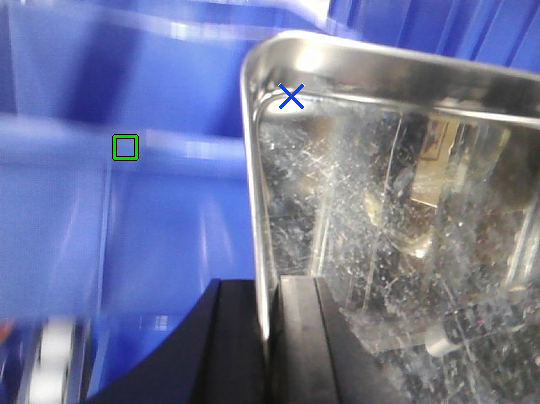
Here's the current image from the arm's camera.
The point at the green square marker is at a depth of 25 cm.
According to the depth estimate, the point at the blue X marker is 22 cm from the camera.
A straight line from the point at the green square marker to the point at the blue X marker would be 10 cm long.
